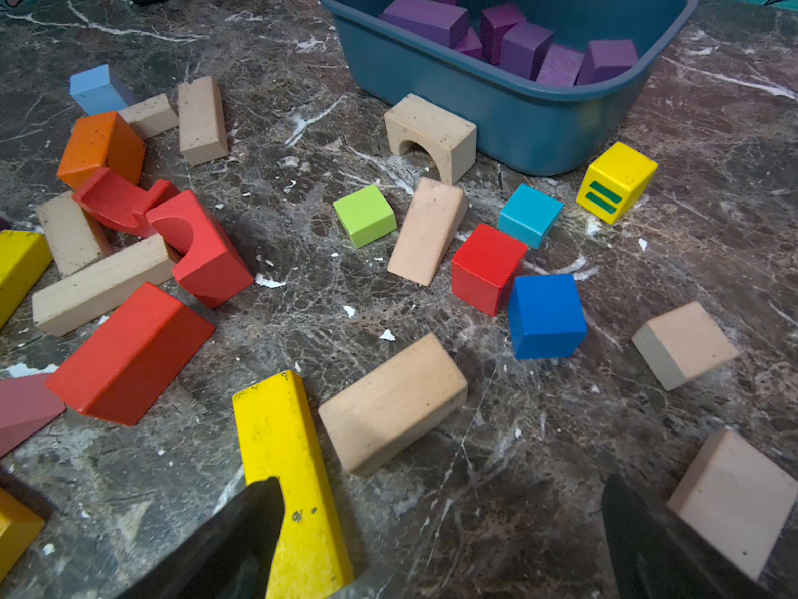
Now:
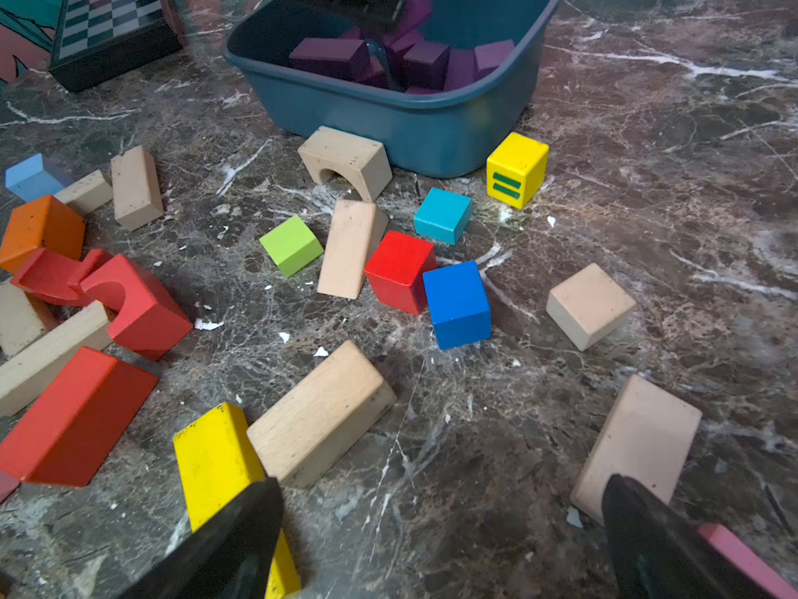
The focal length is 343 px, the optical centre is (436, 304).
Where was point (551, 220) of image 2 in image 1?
[642, 243]
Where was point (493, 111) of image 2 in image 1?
[602, 116]
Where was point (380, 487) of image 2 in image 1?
[442, 490]
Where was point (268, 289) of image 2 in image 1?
[334, 256]
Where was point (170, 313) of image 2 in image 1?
[236, 264]
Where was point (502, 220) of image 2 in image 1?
[589, 233]
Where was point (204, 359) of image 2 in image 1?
[263, 317]
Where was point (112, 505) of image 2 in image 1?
[160, 451]
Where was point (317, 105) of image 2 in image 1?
[410, 70]
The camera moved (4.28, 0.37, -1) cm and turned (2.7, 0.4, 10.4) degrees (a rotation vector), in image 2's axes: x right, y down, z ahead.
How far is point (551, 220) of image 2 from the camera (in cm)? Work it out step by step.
In image 1: (642, 243)
Lens distortion: small
Corrected for the turn = (642, 243) rotated by (-2.7, -0.4, -10.4) degrees = (624, 224)
Disparity in x = 624 - 551 = 73 px
Pixels from centre = 624 - 436 = 188 px
Depth = (focal length * move right - pixels from centre * move ahead) / disparity = (343 * 4.28 - 188 * (-1)) / 73 = (1468.04 - (-188)) / 73 = 1656.04 / 73 = 22.7 cm
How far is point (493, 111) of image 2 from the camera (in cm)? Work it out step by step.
In image 1: (602, 116)
Lens distortion: small, but non-square pixels can throw off triangulation
Depth ≈ 21.5 cm
